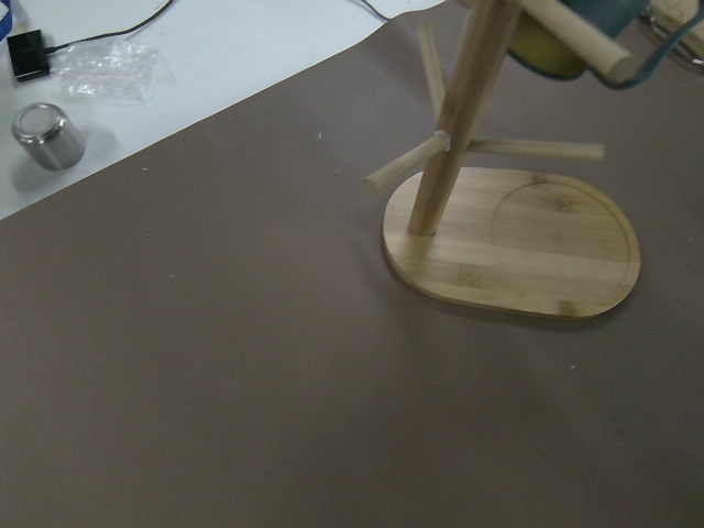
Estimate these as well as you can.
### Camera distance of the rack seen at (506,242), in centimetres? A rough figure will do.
44 centimetres

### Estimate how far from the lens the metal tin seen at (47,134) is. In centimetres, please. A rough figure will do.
53 centimetres

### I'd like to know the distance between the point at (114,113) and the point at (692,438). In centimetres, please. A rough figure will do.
66 centimetres

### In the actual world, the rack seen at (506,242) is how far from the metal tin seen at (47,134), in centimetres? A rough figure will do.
47 centimetres

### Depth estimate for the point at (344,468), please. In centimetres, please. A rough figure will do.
37 centimetres

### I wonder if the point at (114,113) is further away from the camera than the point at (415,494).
yes

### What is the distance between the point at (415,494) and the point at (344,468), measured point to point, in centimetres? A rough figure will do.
5 centimetres

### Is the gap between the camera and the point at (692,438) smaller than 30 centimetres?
no

